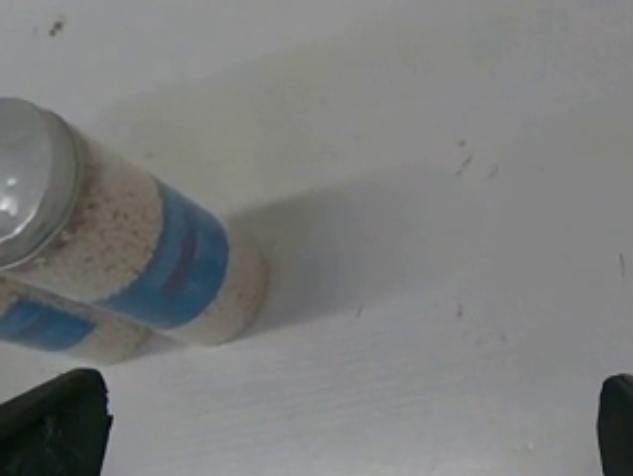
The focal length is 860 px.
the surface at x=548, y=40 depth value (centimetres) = 38.7
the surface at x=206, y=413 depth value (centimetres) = 40.2
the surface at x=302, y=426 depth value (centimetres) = 38.0
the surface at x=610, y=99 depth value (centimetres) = 36.6
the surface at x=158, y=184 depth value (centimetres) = 34.1
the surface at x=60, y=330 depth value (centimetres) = 38.1
